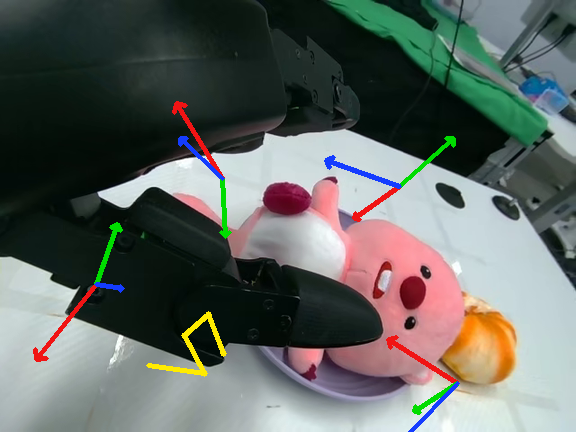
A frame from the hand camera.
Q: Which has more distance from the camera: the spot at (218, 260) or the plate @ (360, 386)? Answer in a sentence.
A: The plate @ (360, 386) is deeper.
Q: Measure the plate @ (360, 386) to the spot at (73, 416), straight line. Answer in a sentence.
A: I'd say 18.8 cm.
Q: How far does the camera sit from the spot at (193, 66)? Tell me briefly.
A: Around 6.8 cm.
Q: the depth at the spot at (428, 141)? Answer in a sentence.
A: The camera is 88.3 cm from the spot at (428, 141).
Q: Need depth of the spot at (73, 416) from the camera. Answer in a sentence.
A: I'd estimate 20.0 cm.
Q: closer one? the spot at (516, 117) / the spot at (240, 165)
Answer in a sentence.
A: The spot at (240, 165) is in front.
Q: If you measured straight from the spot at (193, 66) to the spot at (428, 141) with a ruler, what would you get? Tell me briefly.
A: Just about 90.2 cm.
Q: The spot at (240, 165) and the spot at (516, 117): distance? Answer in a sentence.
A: My estimate is 72.4 cm.
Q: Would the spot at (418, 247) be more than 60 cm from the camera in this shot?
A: No
